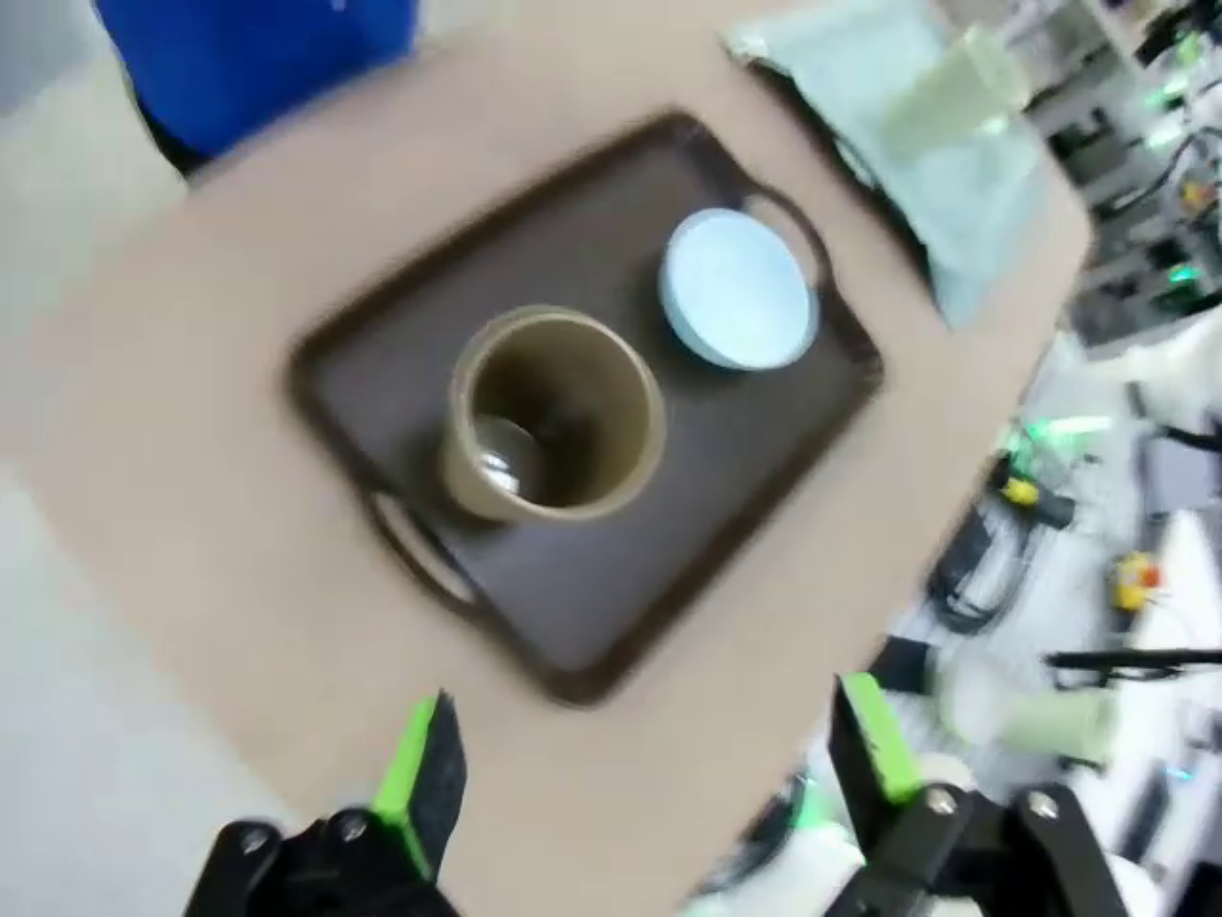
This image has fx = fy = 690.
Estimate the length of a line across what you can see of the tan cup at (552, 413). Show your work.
Real size ≈ 9.3 cm
Edges: (447, 413), (663, 413)
Apparent size = 663 - 447 = 216 px
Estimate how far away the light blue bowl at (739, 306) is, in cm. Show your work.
Real size ≈ 11.9 cm
Edges: (695, 215), (771, 367)
Apparent size = sqrt((771 - 695)^2 + (367 - 215)^2) = 170 px
Depth = focal length * real size / apparent size = 690 * 11.9 / 170 = 48.3 cm
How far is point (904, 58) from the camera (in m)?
0.689
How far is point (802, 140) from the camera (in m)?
0.596
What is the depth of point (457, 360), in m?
0.437
